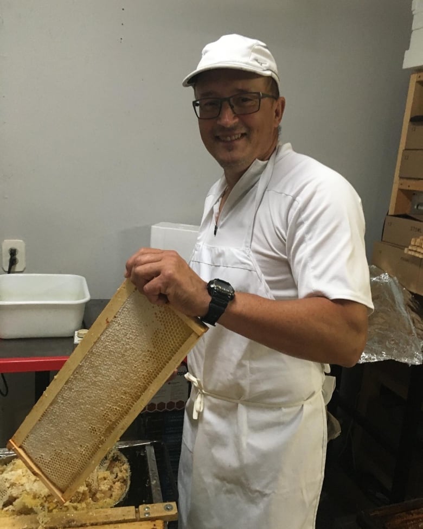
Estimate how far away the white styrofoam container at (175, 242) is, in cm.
184.5
